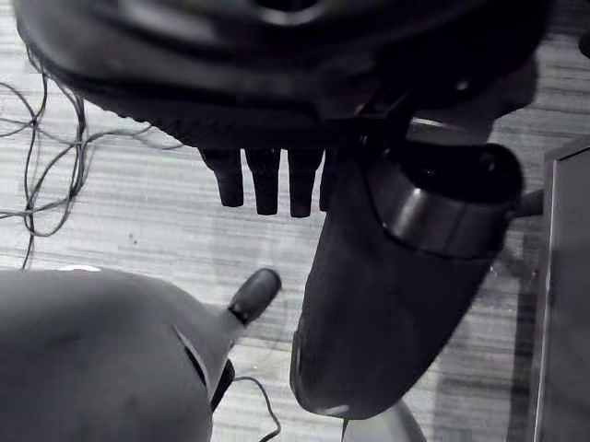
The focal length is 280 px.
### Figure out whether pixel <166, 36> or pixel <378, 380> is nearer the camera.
pixel <166, 36>

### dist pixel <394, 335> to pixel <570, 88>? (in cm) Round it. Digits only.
87

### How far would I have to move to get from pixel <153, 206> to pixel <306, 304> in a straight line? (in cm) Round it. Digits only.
66

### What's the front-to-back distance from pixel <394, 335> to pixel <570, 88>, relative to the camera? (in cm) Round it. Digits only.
55

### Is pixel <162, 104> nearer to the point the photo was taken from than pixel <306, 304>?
yes

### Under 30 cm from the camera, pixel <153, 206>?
no

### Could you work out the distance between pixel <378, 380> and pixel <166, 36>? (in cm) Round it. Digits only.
10

